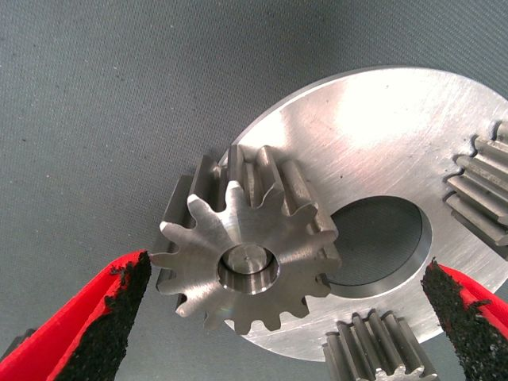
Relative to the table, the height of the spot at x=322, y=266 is 1.6 in.
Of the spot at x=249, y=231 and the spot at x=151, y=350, the spot at x=249, y=231 is higher.
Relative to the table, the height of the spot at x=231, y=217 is 1.6 in.
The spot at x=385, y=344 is 0.9 in above the table.
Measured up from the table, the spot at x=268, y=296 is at 1.6 in.
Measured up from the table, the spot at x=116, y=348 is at 2.0 in.
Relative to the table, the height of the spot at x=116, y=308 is 1.8 in.
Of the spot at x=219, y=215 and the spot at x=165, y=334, the spot at x=219, y=215 is higher.
